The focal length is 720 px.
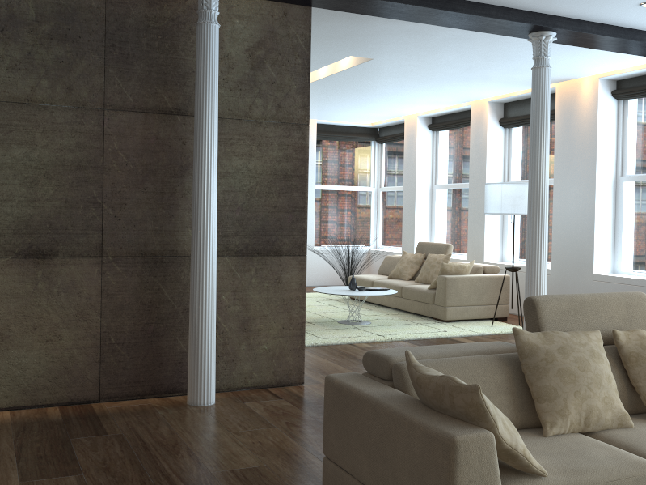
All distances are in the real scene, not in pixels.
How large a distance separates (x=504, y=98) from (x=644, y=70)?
2.31m

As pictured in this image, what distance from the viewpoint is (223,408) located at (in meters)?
4.85

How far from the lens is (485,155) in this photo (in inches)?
412

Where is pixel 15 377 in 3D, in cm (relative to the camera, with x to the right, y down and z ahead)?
(-201, 88, 466)

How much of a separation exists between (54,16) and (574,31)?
413 centimetres

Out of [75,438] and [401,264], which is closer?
[75,438]

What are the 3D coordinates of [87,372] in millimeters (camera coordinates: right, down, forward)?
(-1601, 885, 4855)

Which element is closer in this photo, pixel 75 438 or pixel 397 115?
pixel 75 438

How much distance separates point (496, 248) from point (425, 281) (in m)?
1.40

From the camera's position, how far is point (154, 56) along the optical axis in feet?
16.2

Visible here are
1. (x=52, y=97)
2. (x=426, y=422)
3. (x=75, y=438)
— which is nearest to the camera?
(x=426, y=422)

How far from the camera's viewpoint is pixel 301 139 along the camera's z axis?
5.46 metres

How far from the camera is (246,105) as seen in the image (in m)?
5.26

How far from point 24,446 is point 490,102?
8281 millimetres

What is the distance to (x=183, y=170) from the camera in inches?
200

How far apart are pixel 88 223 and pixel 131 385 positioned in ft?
3.82

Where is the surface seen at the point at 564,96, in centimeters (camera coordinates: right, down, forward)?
(304, -183, 907)

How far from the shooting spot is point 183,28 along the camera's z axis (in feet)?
16.5

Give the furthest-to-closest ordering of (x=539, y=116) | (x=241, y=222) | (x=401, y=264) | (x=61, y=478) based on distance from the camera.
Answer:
(x=401, y=264)
(x=539, y=116)
(x=241, y=222)
(x=61, y=478)

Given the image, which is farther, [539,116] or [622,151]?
[622,151]

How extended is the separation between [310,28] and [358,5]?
0.41m

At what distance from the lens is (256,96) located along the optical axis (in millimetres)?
5290

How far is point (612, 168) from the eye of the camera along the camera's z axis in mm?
8733
